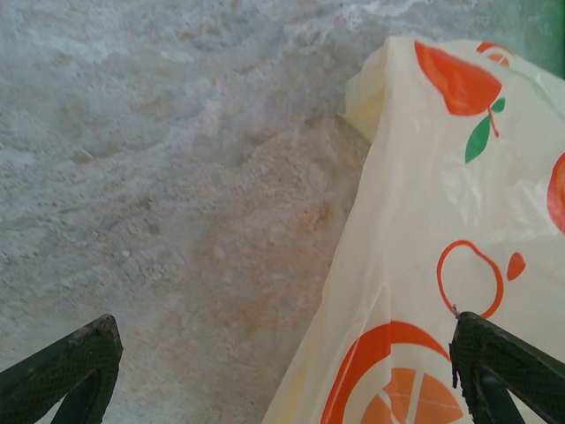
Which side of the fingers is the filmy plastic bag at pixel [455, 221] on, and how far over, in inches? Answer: Right: 2.8 in.
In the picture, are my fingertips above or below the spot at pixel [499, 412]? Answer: Above.
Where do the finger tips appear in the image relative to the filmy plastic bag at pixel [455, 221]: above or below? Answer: Below.
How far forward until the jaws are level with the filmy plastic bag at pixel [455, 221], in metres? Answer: 0.057 m.
